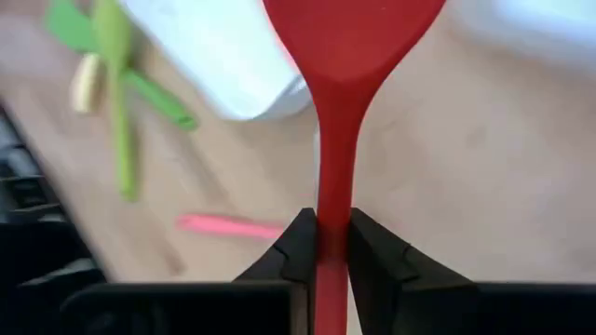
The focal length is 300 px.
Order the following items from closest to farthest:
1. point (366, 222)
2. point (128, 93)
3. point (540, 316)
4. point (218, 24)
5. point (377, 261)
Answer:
point (540, 316)
point (377, 261)
point (366, 222)
point (218, 24)
point (128, 93)

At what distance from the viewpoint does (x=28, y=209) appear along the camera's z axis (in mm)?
319

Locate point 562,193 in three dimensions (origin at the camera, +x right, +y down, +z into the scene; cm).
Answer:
(18.5, 1.7, 20.9)

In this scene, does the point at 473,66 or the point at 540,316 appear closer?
the point at 540,316

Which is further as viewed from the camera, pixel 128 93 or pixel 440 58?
pixel 128 93

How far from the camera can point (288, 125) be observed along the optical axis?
267mm

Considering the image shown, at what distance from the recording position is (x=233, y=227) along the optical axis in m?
0.286

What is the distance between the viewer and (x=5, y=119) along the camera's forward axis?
1.234 feet

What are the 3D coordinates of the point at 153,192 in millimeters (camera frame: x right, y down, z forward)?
(-154, 25, 316)

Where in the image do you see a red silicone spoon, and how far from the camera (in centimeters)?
(345, 56), 7.8 centimeters

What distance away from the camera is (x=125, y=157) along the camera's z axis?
0.309m

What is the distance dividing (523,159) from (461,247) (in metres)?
0.078

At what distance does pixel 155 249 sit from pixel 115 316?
321 mm

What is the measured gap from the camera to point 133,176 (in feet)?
1.048

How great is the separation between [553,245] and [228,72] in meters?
0.259

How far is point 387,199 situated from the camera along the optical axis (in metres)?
0.245

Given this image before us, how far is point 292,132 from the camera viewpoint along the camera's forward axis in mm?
266

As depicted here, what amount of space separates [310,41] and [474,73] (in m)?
0.196
